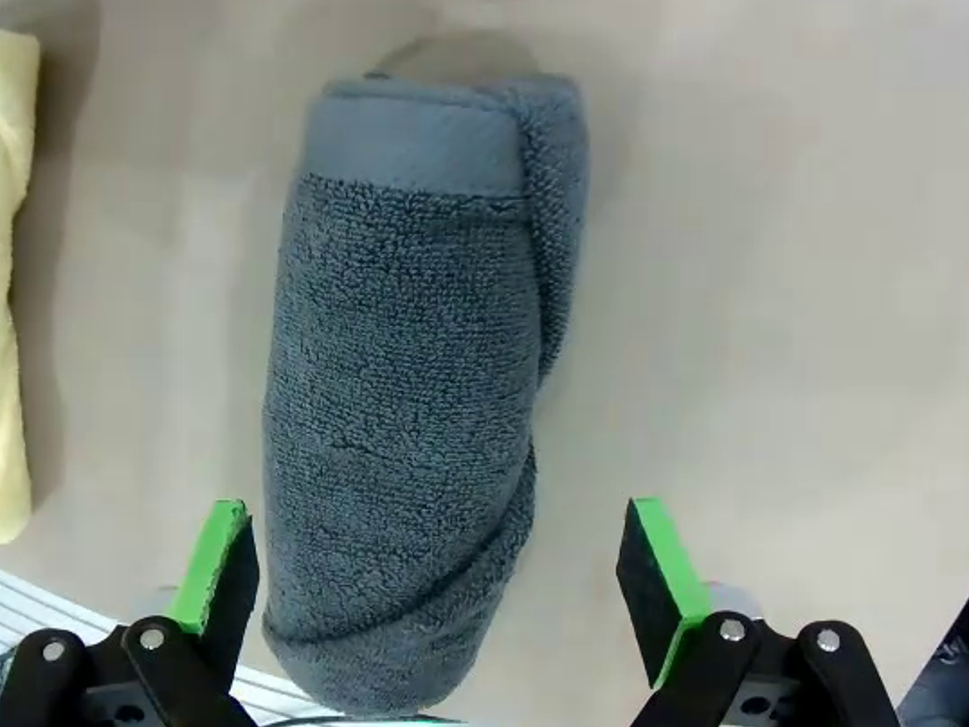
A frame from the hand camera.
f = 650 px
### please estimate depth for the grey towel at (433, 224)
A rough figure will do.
~0.15 metres

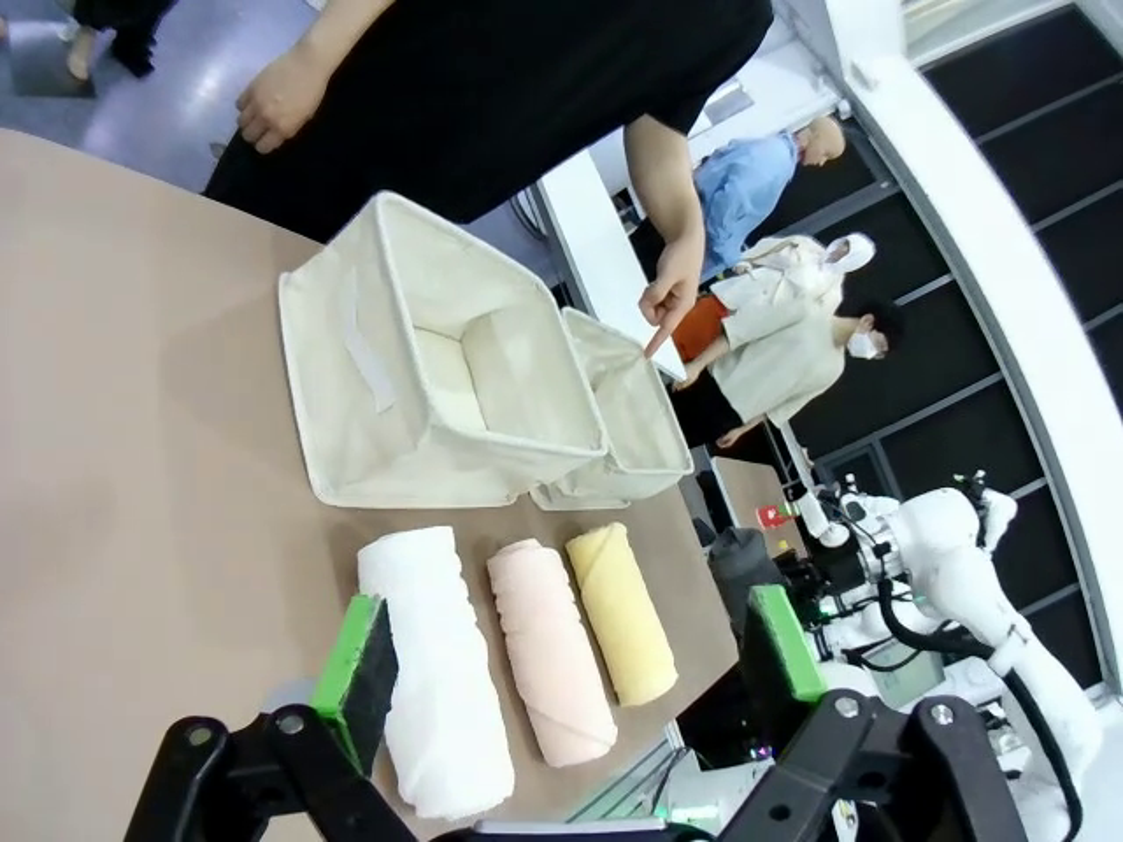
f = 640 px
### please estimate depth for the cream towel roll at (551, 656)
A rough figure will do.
~0.55 metres

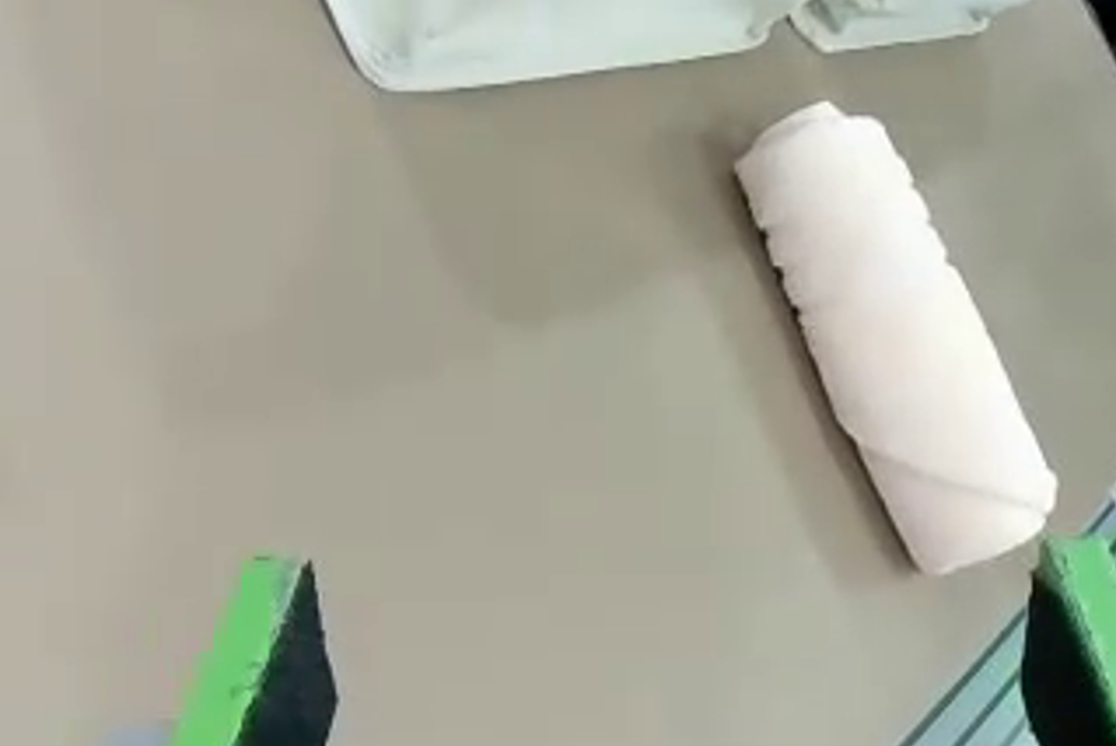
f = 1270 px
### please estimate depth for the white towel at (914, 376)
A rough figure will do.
~0.53 metres

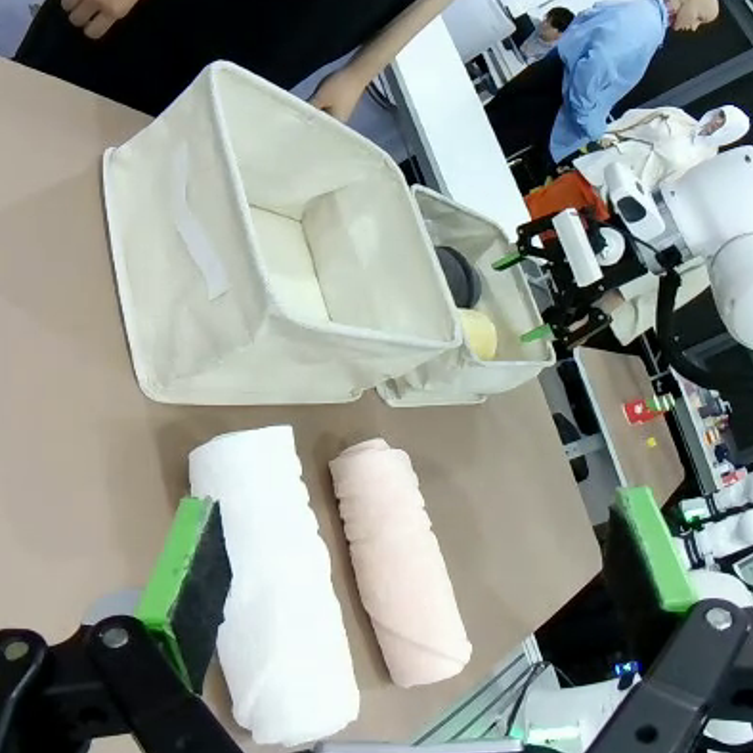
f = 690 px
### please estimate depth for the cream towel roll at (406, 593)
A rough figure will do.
~0.54 metres

